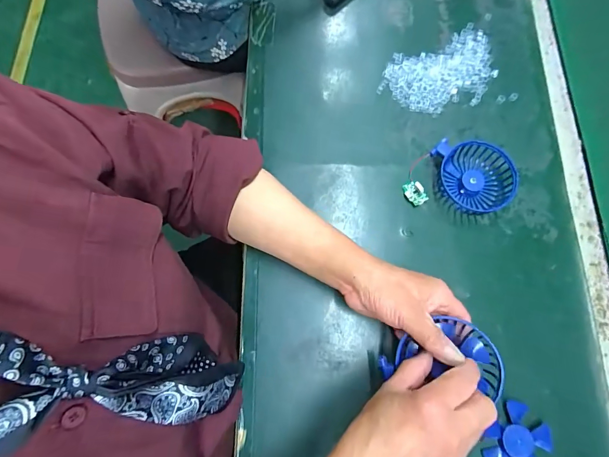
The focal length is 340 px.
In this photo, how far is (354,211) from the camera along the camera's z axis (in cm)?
42.5

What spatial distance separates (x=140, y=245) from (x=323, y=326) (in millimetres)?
212

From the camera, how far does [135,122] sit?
0.30 meters

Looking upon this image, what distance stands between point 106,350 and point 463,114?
47.3cm

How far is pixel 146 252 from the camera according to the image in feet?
0.93

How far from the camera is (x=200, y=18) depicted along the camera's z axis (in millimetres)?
583

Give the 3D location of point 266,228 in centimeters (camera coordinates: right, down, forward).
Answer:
(-3.8, 0.0, 36.0)

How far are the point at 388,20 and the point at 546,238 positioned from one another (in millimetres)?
371

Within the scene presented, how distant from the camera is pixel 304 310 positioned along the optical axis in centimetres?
39.6

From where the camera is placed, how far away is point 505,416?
354 mm

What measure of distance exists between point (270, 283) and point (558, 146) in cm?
41.6

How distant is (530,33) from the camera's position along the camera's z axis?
1.589 ft

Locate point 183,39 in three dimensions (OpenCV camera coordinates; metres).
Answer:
(-0.209, -0.330, 0.613)

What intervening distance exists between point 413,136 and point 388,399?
322 millimetres

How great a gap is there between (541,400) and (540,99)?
14.93 inches

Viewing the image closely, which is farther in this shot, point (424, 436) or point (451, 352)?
point (451, 352)

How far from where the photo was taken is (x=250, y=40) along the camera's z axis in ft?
1.61

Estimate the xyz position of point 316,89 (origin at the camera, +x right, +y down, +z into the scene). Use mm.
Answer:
(19, -192, 474)

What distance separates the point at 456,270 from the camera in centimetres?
39.7

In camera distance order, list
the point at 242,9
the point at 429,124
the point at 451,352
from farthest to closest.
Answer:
1. the point at 242,9
2. the point at 429,124
3. the point at 451,352

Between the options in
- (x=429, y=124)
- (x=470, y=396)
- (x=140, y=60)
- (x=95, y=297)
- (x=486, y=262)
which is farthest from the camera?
(x=140, y=60)

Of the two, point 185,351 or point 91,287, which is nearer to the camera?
point 91,287
